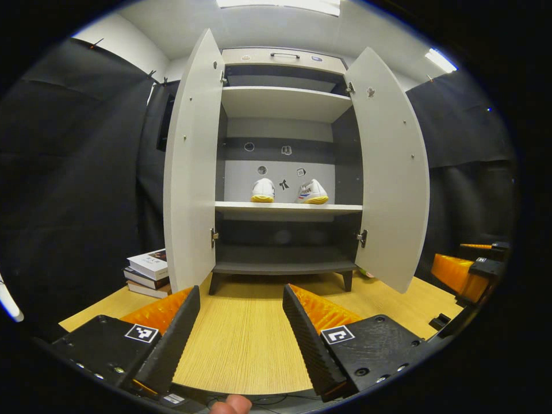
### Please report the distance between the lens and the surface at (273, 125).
around 69.9cm

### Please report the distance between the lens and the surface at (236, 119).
around 68.3cm

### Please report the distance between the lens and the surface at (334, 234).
around 71.3cm

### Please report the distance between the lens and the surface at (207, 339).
around 26.4cm

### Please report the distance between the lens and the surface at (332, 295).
around 48.9cm

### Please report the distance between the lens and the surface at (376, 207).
around 44.5cm

